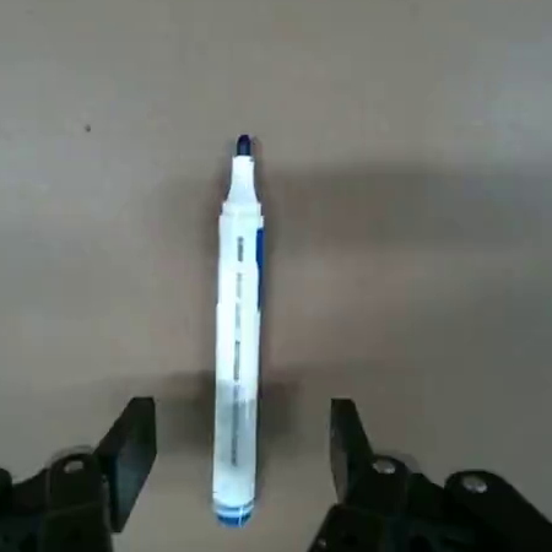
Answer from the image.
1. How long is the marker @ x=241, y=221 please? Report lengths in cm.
13.8
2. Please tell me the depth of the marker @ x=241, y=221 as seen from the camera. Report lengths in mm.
155
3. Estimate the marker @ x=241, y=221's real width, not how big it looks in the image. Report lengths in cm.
1.4
